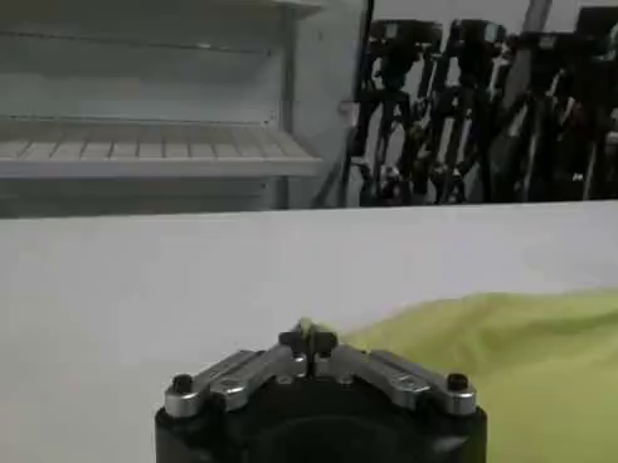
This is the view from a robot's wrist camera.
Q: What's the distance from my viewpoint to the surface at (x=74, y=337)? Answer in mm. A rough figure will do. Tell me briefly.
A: 279 millimetres or so.
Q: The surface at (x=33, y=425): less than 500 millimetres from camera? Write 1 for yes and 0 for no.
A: 1
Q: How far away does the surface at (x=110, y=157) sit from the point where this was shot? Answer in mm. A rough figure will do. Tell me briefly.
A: I'd estimate 860 millimetres.
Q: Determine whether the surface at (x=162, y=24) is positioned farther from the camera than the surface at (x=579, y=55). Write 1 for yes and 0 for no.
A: 0
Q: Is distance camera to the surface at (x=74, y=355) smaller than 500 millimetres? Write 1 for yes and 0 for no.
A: 1
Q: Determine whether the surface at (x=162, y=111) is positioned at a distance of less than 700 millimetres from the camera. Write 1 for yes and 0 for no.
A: 0
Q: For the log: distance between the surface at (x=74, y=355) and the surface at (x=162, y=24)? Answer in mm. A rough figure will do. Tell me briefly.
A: Just about 1068 millimetres.
